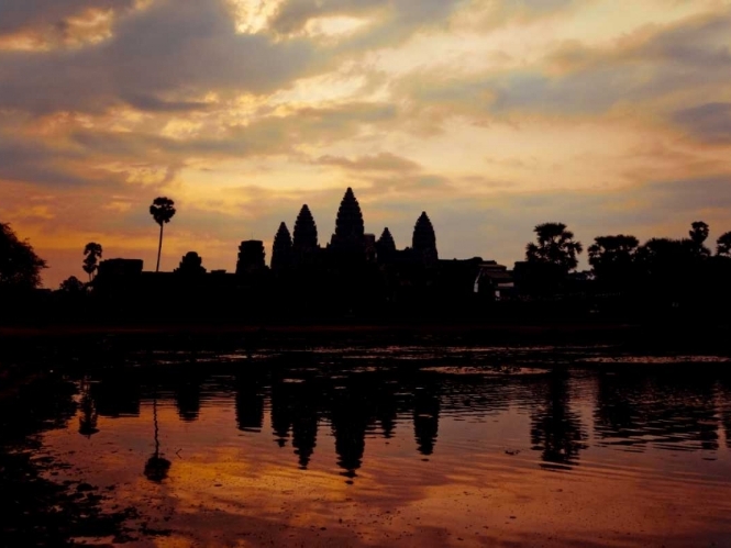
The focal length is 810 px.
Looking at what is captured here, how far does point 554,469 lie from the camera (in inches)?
739

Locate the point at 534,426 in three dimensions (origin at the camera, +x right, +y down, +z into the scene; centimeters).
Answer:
(535, 483, 2569)

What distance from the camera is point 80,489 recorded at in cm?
1615

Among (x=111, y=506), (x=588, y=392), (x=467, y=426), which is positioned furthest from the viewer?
(x=588, y=392)

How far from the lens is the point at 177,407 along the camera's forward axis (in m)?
30.4

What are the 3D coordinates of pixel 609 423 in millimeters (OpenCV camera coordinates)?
(7929, 4862, 26409)

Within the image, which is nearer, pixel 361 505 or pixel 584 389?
pixel 361 505

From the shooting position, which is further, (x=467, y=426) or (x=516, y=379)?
(x=516, y=379)

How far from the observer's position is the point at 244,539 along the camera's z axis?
42.3 ft

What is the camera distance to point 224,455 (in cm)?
2068

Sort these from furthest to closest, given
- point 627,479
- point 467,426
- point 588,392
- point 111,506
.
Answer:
point 588,392 > point 467,426 > point 627,479 > point 111,506

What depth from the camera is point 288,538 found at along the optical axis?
42.4ft

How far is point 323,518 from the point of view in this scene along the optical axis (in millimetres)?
14169

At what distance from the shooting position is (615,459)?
20047mm

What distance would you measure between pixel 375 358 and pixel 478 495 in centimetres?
4123

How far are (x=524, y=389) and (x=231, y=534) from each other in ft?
84.2

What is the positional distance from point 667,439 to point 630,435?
1140 mm

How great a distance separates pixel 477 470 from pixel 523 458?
1.99m

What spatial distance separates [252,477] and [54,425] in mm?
10699

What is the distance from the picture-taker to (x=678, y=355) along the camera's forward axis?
206 feet

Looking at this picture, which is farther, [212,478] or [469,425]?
[469,425]

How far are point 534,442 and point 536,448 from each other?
112 centimetres

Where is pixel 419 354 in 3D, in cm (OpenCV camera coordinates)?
(413, 617, 6244)
